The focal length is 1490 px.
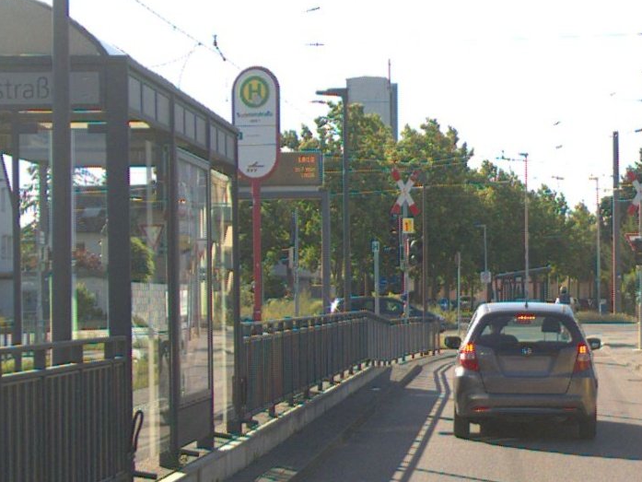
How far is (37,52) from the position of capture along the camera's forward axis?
9.93m

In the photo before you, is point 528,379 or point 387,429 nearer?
point 528,379

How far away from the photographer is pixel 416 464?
14.1m

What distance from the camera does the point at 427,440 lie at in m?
16.6

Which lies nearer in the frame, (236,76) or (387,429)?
(236,76)

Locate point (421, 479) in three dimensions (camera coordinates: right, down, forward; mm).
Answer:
(873, 1988, 12972)

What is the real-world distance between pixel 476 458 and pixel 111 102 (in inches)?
247

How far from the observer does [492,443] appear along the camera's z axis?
1610 centimetres

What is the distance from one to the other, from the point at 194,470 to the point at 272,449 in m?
3.69

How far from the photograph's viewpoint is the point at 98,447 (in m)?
8.90

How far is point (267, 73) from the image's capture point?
54.3 ft

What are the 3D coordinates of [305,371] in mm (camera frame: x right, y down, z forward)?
(-185, 1514, 18145)

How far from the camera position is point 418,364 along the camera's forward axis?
106 ft

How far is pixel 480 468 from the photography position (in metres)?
13.8

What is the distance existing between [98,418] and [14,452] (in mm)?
1515

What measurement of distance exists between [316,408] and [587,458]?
427 centimetres

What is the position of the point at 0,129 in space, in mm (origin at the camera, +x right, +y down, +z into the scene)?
(-2327, -775, 11392)

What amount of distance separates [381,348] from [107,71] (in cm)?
2055

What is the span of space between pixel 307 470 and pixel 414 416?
6954 mm

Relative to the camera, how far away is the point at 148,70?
36.8ft
